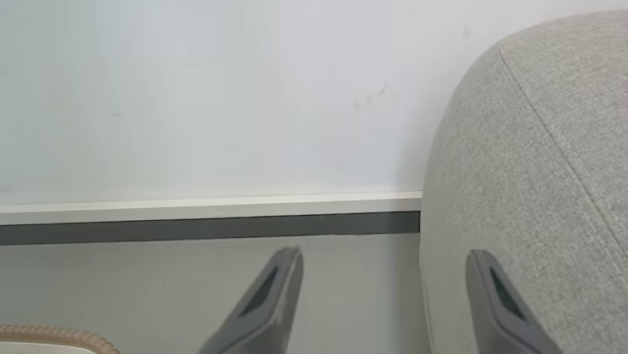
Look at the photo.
camera range to the spot at (220, 187) - 22.7 inches
depth excess of the spot at (260, 200) over the spot at (276, 34) - 4.7 inches
farthest of the spot at (25, 156) and the spot at (31, 341) - the spot at (25, 156)
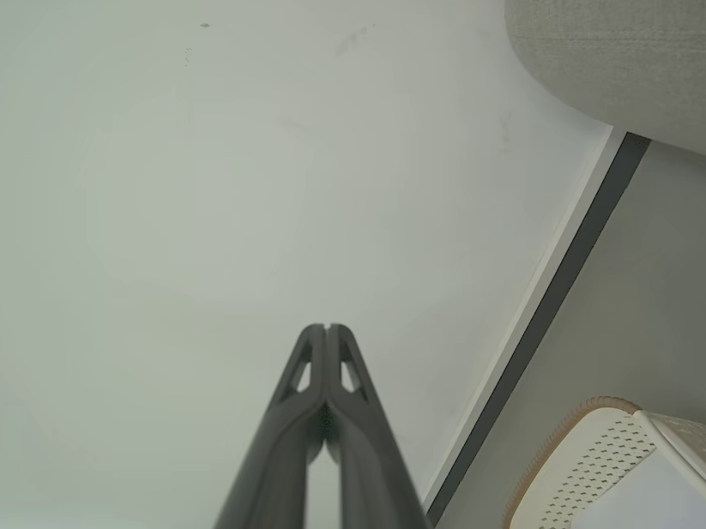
camera range to the spot at (438, 220) - 24.3 inches
depth excess of the spot at (33, 479) over the spot at (666, 453) - 16.2 inches
farthest of the spot at (687, 352) and the spot at (45, 435) - the spot at (45, 435)
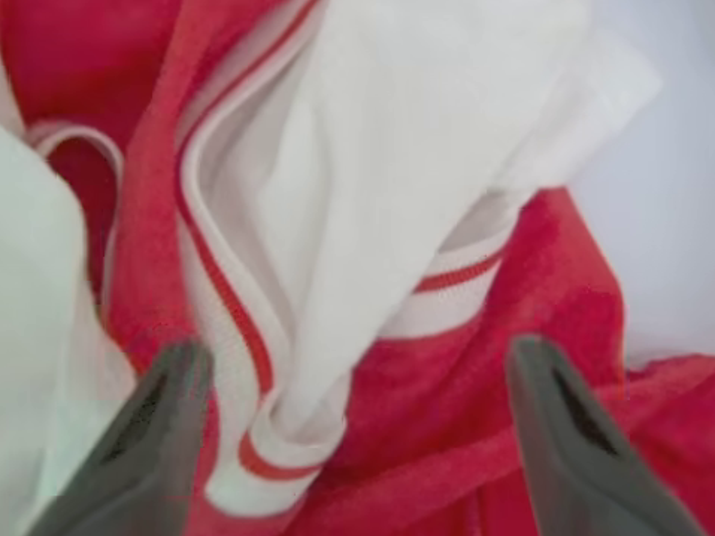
camera range to the spot at (450, 272) - 5.5 inches
depth excess of the spot at (130, 3) over the spot at (557, 378) - 2.3 inches
farthest of the spot at (662, 429) and the spot at (185, 193) - the spot at (662, 429)
